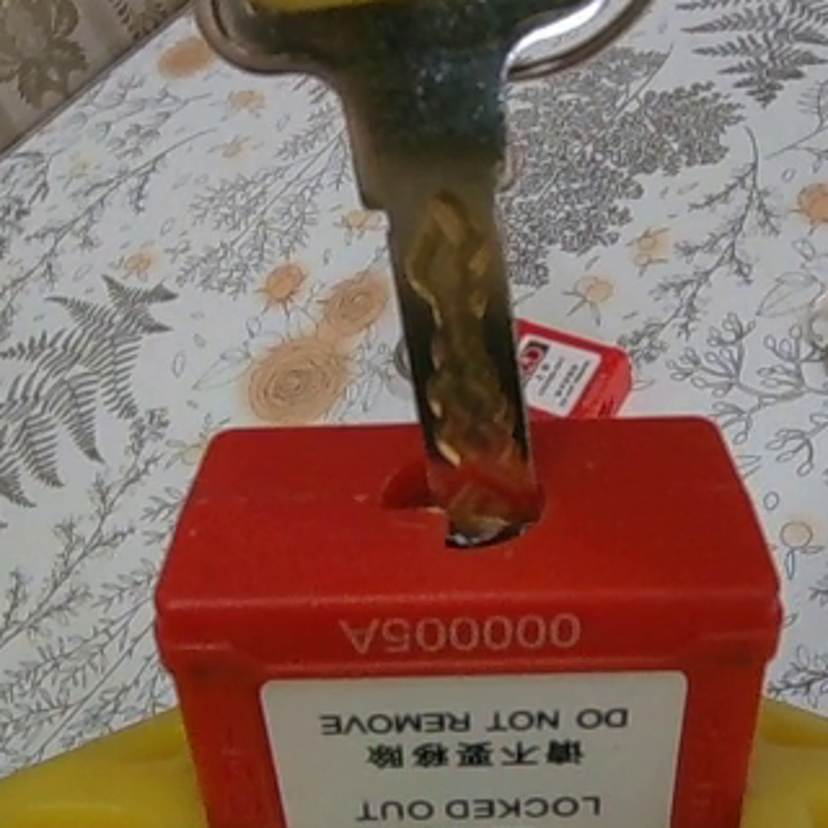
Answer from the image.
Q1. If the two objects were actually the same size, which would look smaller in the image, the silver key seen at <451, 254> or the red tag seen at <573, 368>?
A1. the red tag

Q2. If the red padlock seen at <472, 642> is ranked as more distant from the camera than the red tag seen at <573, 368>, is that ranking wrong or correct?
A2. wrong

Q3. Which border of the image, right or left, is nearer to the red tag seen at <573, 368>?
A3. right

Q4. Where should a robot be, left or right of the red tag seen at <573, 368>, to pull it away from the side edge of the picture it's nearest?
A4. left

